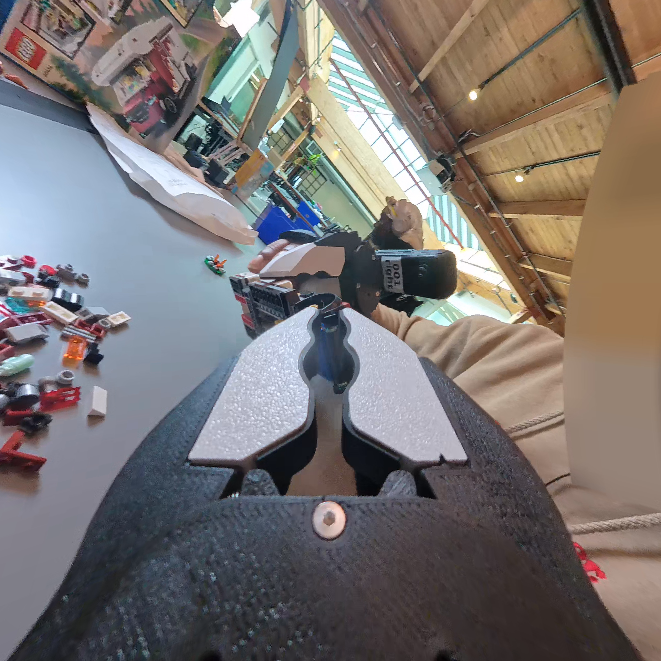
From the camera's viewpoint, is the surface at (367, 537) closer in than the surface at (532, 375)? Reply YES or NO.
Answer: YES
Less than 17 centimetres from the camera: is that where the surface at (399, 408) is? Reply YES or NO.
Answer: YES
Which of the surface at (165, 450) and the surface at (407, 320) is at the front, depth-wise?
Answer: The surface at (165, 450)
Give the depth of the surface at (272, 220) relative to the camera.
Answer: Roughly 87.4 centimetres
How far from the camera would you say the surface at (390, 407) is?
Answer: Roughly 7.7 centimetres
